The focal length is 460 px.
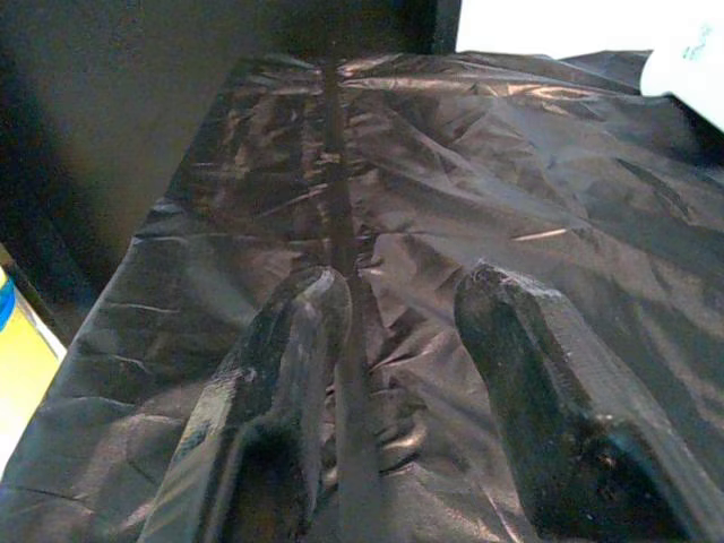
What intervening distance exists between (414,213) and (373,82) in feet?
0.753

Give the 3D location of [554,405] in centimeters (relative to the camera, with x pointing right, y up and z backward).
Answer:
(2.6, -1.9, -6.3)

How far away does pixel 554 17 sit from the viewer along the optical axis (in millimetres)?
656

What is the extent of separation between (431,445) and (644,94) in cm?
44.8

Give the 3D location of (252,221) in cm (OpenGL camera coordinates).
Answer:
(-7.3, 3.2, -29.1)

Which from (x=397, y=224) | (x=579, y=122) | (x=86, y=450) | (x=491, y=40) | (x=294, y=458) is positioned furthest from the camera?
(x=491, y=40)

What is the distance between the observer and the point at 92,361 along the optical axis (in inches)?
8.36

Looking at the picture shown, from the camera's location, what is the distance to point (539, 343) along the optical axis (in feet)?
0.224

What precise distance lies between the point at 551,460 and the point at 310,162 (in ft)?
0.991

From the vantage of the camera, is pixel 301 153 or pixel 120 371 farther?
pixel 301 153

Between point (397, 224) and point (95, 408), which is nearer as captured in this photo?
point (95, 408)

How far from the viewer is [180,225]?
0.946 ft

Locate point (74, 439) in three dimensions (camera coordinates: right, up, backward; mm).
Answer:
(-120, -69, -186)

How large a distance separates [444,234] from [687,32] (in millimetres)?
344

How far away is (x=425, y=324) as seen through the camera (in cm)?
22.0

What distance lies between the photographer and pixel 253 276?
0.252 metres

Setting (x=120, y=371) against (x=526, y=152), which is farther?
(x=526, y=152)

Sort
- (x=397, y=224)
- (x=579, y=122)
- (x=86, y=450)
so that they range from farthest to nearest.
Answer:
(x=579, y=122) → (x=397, y=224) → (x=86, y=450)

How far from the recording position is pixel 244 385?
6.5 centimetres

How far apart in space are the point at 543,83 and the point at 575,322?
1.483 feet

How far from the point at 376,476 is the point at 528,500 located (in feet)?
0.347

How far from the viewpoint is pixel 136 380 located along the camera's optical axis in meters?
0.205

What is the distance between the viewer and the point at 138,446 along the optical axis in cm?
18.3
